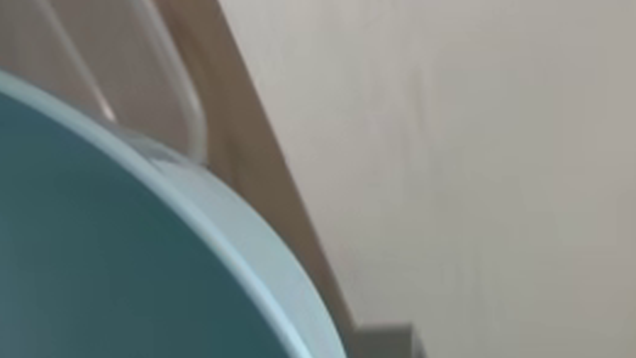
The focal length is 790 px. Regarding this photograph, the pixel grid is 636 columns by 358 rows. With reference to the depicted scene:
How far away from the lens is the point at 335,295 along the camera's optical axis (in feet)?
2.885

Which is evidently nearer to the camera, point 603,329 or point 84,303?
point 84,303

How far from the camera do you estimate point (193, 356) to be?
0.124 m

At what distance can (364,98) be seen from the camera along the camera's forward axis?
719 millimetres

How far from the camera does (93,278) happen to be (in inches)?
4.92

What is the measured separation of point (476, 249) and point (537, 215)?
78 mm

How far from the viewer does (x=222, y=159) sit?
2.032 ft

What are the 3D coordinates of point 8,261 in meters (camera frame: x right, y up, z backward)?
(-0.048, -0.013, -0.126)

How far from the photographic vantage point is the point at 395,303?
91.8 centimetres

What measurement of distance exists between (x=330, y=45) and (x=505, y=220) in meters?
0.279

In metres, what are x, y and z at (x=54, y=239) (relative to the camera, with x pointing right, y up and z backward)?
(-0.040, -0.009, -0.124)

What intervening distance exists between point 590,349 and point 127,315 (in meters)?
0.948

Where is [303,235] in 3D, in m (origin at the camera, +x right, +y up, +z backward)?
(-0.013, -0.057, -0.803)

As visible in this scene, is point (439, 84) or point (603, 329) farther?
point (603, 329)

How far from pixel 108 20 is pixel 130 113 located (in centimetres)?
3.7

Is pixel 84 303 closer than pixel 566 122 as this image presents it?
Yes

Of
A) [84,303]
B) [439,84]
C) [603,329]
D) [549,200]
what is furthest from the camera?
[603,329]

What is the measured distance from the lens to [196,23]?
61.2 centimetres

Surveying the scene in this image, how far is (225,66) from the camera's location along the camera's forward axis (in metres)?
0.660

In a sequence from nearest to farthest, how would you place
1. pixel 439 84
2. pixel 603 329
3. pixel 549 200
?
pixel 439 84
pixel 549 200
pixel 603 329

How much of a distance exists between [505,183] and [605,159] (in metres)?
0.099

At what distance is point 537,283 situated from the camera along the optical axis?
88.6 cm

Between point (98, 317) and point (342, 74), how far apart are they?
58.8 centimetres
